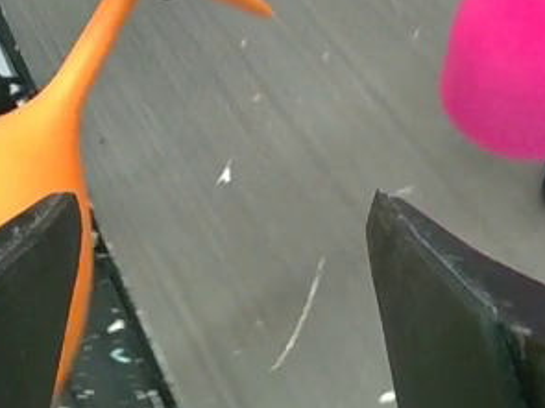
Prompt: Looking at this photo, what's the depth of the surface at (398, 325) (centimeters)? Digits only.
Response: 13.2

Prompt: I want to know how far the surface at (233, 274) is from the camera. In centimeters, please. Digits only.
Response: 50.6

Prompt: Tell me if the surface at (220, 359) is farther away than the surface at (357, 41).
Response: No.

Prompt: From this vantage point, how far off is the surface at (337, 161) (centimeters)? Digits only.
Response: 53.2

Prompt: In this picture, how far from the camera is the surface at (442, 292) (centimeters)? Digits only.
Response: 10.3

